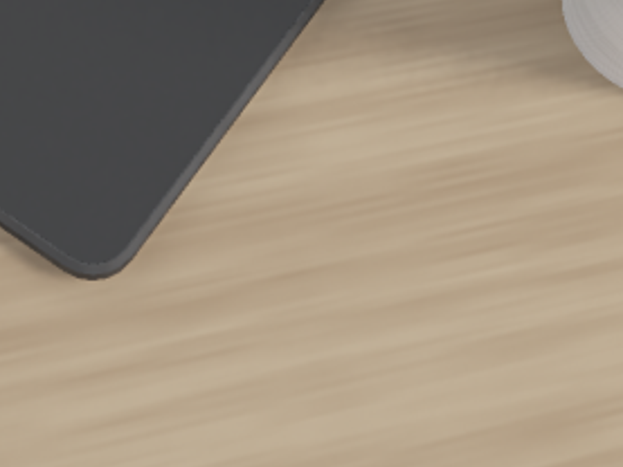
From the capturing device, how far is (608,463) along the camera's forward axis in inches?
10.73

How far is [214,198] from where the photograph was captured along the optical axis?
274 millimetres

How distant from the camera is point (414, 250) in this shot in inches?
11.01

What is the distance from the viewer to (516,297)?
11.05 inches
